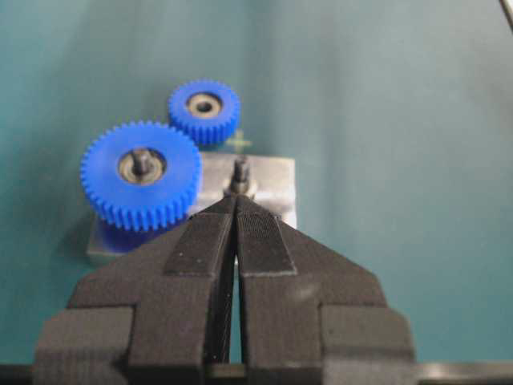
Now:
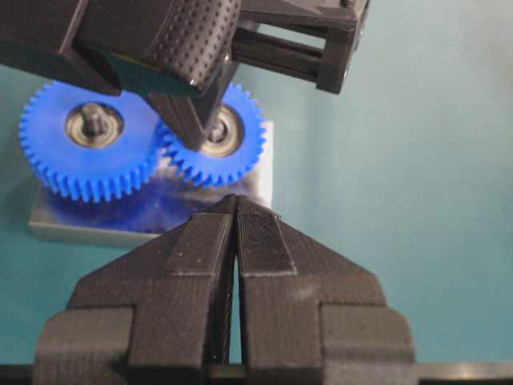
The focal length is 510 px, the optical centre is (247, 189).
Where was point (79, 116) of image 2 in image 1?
[130, 158]
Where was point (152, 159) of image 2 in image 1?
[192, 191]
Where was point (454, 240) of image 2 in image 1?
[466, 259]
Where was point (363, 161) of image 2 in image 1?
[378, 192]
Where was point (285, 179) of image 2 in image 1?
[308, 210]
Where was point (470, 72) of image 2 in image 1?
[475, 110]
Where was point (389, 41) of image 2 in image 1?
[398, 86]
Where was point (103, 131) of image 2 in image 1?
[150, 171]
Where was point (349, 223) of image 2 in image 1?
[368, 247]
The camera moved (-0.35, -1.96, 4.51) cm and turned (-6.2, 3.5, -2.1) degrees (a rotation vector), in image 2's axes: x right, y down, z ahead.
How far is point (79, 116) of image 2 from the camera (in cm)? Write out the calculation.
Same point in image 1: (130, 158)
Lens distortion: small
Without the rotation = (130, 158) rotated by (6.2, -3.5, 2.1) degrees = (97, 96)
Shift in y = 96 − 116 = -20 px
Pixels from centre = 96 − 189 = -93 px
Depth = (focal length × move down − pixels from centre × move ahead) ÷ shift = (510 × (-1.96) − (-93) × 4.51) ÷ (-20) = (-999.6 − (-419.43)) ÷ (-20) = -580.17 ÷ (-20) = 29.0 cm
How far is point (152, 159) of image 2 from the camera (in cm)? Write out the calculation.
Same point in image 1: (192, 191)
Lens distortion: small
Without the rotation = (192, 191) rotated by (6.2, -3.5, 2.1) degrees = (161, 133)
Shift in y = 133 − 159 = -26 px
Pixels from centre = 133 − 189 = -56 px
Depth = (focal length × move down − pixels from centre × move ahead) ÷ shift = (510 × (-1.96) − (-56) × 4.51) ÷ (-26) = (-999.6 − (-252.56)) ÷ (-26) = -747.04 ÷ (-26) = 28.7 cm
